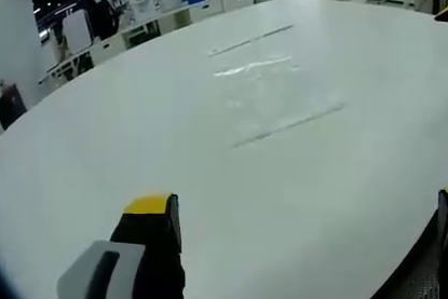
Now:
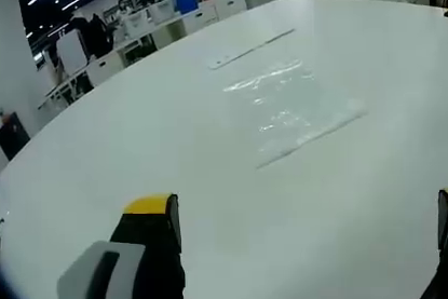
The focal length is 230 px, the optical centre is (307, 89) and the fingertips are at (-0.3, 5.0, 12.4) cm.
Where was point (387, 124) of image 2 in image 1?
[365, 118]
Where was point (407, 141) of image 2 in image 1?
[383, 136]
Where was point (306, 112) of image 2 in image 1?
[287, 101]
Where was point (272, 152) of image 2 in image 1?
[248, 134]
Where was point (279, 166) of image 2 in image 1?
[253, 148]
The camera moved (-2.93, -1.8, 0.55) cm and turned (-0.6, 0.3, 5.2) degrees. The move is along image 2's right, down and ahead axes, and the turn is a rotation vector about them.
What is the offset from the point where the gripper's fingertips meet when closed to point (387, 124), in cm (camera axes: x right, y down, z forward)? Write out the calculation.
Match in image 1: (365, 118)
Lens distortion: too large to triangulate
Estimated depth ≈ 29.1 cm
Right of the camera ≈ 10.6 cm
Down from the camera ≈ 4.6 cm
From the fingertips = (right, down, depth) - fingertips = (10.6, 4.6, 29.1) - (-0.3, 5.0, 12.4) = (10.9, -0.4, 16.7) cm
Is that point where the fingertips would close? no
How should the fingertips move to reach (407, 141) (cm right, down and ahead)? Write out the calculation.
Match in image 1: (383, 136)
Lens distortion: too large to triangulate
Estimated depth ≈ 25.7 cm
Right of the camera ≈ 12.2 cm
Down from the camera ≈ 6.4 cm
From the fingertips = (right, down, depth) - fingertips = (12.2, 6.4, 25.7) - (-0.3, 5.0, 12.4) = (12.5, 1.4, 13.3) cm
Is that point where the fingertips would close? no
